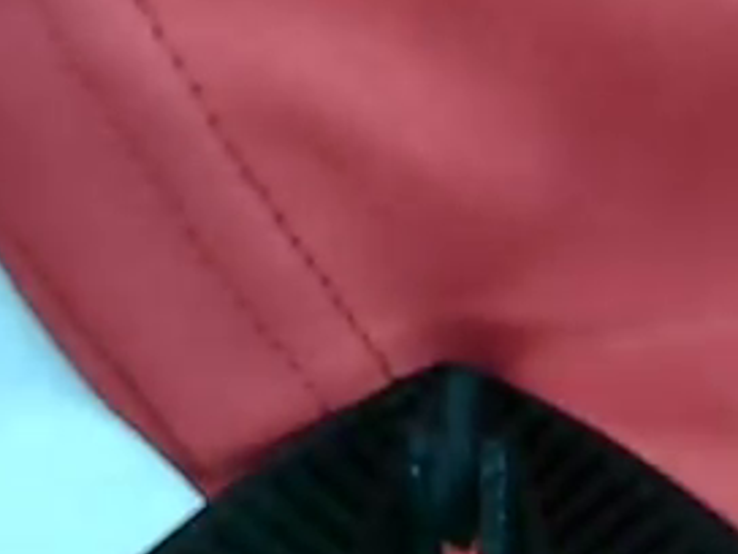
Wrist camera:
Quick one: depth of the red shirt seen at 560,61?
11.8 cm
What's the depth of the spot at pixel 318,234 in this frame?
12.4 cm
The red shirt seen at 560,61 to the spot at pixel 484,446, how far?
3.8 cm
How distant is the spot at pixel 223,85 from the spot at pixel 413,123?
1.8 cm
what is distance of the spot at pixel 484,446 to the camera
11.8 cm
